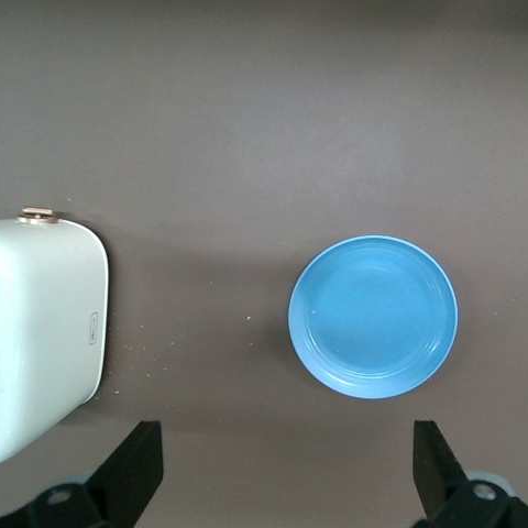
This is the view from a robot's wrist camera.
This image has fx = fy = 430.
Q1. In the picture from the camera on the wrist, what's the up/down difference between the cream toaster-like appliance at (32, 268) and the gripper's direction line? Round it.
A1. up 4 cm

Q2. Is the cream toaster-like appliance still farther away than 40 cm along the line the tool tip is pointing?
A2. no

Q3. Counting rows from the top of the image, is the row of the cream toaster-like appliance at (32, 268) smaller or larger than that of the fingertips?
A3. smaller

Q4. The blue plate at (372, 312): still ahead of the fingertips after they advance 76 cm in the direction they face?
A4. no

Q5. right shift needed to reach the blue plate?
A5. yes

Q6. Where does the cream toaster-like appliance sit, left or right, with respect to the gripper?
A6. left

